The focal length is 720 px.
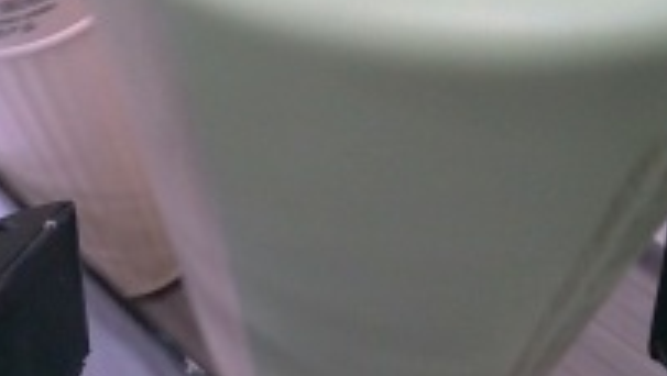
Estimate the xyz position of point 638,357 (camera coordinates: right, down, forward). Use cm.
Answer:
(9.5, 5.3, 22.7)

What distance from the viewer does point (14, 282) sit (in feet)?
0.25

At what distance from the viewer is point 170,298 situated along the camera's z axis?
0.23 meters

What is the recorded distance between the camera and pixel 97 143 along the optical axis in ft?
0.56

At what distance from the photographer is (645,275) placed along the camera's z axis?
0.24 meters

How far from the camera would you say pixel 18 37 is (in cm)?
13.9

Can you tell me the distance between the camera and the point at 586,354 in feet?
0.75

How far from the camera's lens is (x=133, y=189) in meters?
0.19

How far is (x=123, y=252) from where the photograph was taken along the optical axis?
0.21m

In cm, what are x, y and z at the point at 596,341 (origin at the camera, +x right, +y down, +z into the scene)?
(8.3, 4.9, 23.0)

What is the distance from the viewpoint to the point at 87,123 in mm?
165
